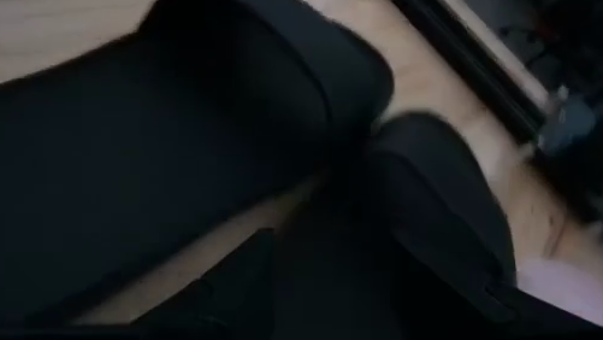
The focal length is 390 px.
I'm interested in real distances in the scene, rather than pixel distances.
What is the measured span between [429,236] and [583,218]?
1.306 feet

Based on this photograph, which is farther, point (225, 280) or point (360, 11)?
point (360, 11)

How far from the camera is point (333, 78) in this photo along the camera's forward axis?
169mm

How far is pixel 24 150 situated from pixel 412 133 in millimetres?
167

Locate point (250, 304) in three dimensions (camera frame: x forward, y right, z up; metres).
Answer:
(0.073, -0.010, -0.025)

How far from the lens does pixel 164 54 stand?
19.5 centimetres

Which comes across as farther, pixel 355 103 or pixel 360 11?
pixel 360 11

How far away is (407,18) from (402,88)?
15.1cm

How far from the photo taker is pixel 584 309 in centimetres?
35.7

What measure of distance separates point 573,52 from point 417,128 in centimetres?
343.9

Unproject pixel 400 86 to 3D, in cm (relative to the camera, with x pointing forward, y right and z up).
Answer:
(40.8, 10.2, 8.6)

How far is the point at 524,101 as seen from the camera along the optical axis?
494mm

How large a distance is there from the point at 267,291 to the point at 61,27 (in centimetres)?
24.8

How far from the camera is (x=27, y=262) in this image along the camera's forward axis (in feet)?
0.41

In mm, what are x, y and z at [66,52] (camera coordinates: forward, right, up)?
(241, -146, 73)

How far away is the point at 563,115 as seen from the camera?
0.45 meters

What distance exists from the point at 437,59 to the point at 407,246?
44.9 cm

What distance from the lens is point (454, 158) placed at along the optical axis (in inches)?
7.64

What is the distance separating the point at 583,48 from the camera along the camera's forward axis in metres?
2.87

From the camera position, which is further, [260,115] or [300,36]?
[260,115]

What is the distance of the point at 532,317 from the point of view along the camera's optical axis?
0.06 metres

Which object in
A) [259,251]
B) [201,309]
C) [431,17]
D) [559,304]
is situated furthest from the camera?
[431,17]

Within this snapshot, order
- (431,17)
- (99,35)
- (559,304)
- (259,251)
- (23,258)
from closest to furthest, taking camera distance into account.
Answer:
(259,251), (23,258), (99,35), (559,304), (431,17)
